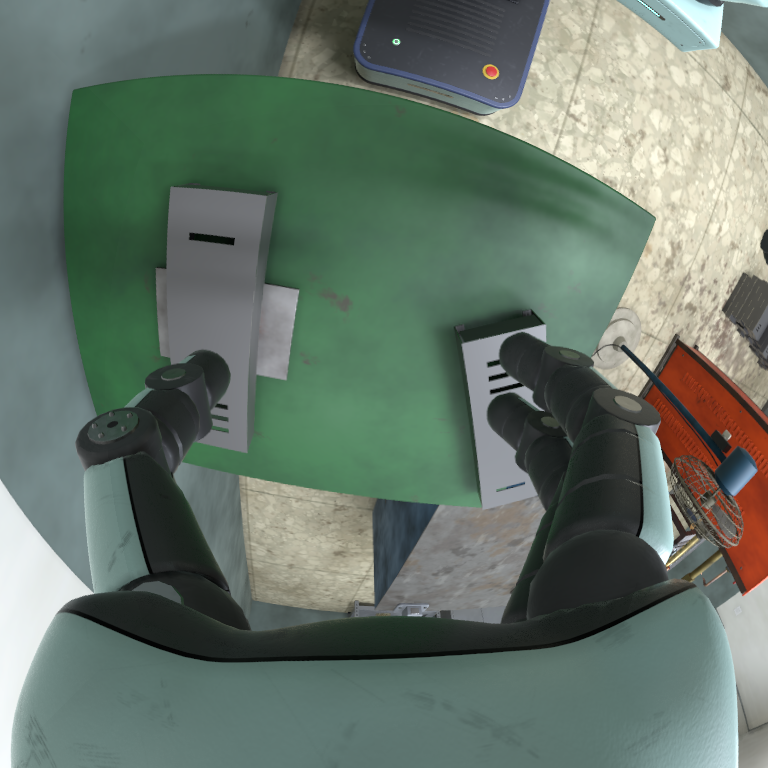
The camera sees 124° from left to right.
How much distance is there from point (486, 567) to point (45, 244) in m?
1.70

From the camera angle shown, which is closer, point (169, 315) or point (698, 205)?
point (169, 315)

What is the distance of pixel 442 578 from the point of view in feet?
4.58

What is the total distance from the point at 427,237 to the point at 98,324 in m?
0.40

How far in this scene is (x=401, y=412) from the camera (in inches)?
16.94

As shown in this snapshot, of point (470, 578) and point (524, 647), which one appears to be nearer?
point (524, 647)

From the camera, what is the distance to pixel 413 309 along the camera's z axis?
353 mm

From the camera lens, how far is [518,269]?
0.33m

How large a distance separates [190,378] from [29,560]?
0.52 m

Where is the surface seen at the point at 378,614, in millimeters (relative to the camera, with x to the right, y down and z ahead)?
(-56, 2341, 3087)

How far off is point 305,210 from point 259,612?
3986 millimetres

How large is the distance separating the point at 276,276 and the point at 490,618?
4102 mm

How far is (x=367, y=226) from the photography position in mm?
303

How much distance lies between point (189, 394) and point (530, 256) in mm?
328

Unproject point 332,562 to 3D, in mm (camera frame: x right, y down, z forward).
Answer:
(-410, 1422, 2568)

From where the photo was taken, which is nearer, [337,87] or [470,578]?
[337,87]

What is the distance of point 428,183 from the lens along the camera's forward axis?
281 mm

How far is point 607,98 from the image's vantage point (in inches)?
33.67

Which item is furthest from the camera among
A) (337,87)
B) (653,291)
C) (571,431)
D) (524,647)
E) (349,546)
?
(349,546)

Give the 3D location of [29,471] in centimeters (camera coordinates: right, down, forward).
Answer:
(-47.6, 11.7, 29.6)

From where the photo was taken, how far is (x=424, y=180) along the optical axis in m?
0.28

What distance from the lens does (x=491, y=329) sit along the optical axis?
1.122 feet

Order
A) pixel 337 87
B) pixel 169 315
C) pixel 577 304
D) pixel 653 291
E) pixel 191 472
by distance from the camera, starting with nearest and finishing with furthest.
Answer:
pixel 337 87 → pixel 169 315 → pixel 577 304 → pixel 191 472 → pixel 653 291
